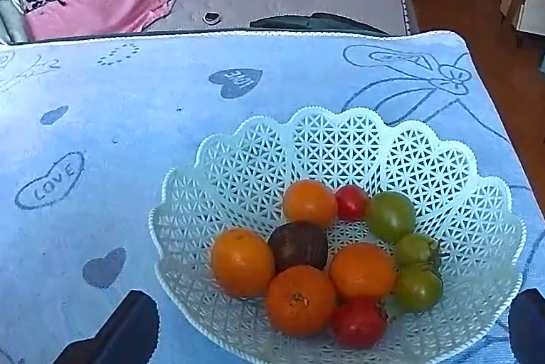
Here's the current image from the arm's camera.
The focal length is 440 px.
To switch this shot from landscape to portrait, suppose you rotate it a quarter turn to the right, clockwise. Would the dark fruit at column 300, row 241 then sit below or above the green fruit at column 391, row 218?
Above
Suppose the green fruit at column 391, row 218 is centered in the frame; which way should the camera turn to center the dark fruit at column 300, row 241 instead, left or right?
Left
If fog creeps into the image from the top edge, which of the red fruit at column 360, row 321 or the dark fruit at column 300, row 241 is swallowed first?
The dark fruit
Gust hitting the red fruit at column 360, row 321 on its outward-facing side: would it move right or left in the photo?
Left
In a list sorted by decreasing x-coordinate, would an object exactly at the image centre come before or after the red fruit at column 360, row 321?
After
